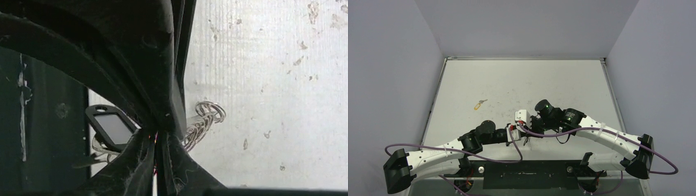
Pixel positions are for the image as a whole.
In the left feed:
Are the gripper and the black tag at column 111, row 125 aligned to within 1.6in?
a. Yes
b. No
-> a. Yes
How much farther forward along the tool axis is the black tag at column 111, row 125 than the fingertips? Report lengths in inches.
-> 0.7in
